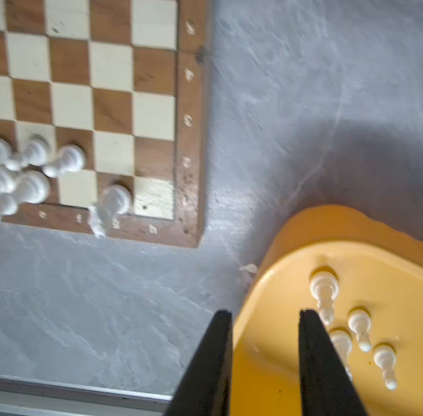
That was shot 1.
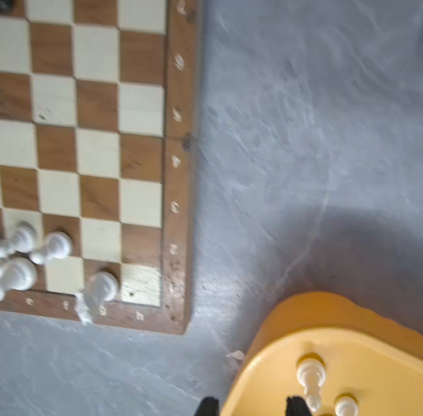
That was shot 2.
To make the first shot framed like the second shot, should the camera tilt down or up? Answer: up
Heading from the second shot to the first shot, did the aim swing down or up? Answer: down
